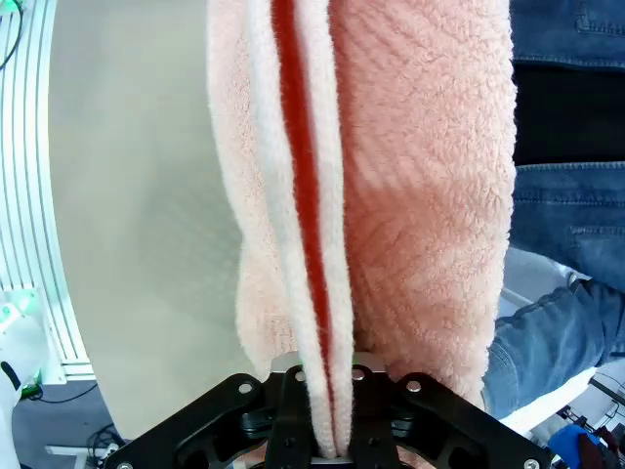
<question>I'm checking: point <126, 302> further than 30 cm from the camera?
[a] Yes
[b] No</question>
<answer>a</answer>
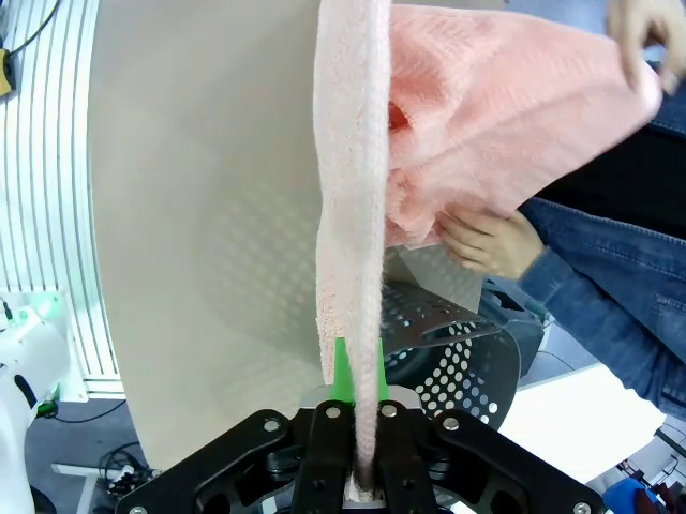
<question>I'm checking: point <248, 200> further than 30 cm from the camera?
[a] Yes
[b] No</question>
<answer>a</answer>
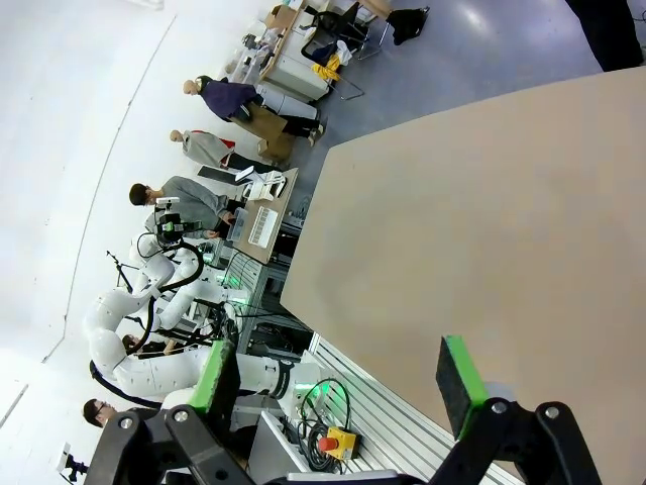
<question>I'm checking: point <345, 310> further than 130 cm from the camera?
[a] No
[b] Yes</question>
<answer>a</answer>
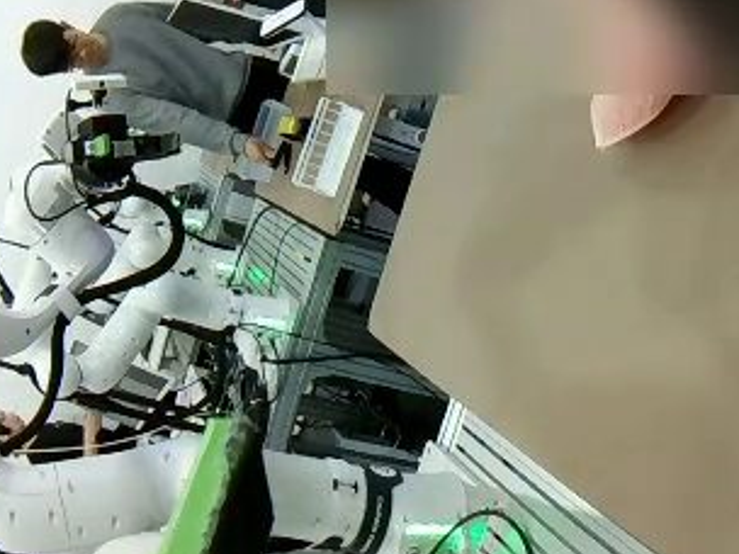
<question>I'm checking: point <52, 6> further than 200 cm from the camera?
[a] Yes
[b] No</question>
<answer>a</answer>
